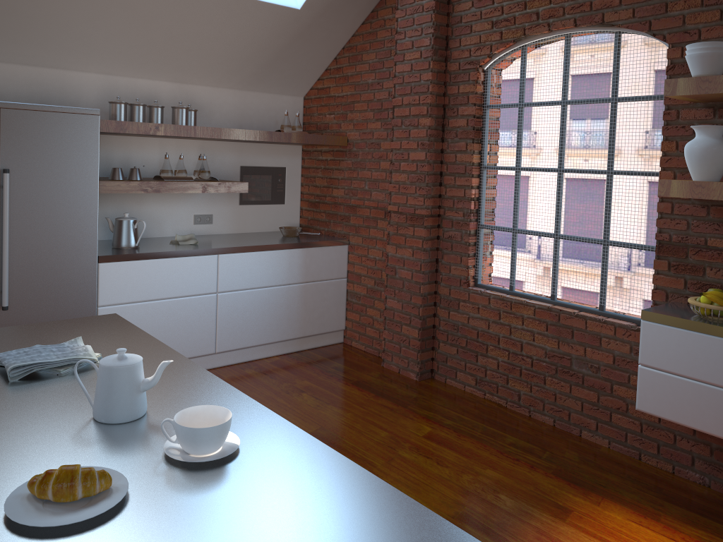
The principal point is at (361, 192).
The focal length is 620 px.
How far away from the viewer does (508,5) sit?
12.7ft

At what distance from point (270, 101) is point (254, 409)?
4135mm

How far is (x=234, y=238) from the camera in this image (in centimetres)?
488

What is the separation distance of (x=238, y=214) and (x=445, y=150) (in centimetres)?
194

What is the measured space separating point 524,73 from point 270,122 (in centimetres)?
235

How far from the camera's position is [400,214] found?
4462 mm

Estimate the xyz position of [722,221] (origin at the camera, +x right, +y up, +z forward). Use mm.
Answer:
(1718, -138, 2956)

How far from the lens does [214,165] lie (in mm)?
5086

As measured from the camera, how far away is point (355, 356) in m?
4.82

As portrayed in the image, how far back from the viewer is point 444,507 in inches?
108

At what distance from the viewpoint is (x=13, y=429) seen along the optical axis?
134cm

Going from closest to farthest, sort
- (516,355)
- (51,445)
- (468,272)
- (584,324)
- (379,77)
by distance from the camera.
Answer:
(51,445)
(584,324)
(516,355)
(468,272)
(379,77)

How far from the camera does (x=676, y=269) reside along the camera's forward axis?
10.2ft

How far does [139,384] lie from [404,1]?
141 inches

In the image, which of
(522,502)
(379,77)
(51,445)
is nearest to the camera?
(51,445)

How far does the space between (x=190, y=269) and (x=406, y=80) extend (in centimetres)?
199

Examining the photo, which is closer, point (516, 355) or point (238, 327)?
point (516, 355)

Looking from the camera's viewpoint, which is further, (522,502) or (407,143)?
(407,143)

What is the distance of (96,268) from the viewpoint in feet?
12.6

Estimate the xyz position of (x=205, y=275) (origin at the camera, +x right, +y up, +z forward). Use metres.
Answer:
(-1.08, -0.57, 4.31)

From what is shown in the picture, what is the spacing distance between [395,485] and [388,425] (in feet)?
2.18

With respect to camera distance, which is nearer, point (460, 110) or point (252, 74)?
point (460, 110)

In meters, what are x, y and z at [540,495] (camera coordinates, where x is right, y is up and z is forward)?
(0.83, -1.40, 2.87)
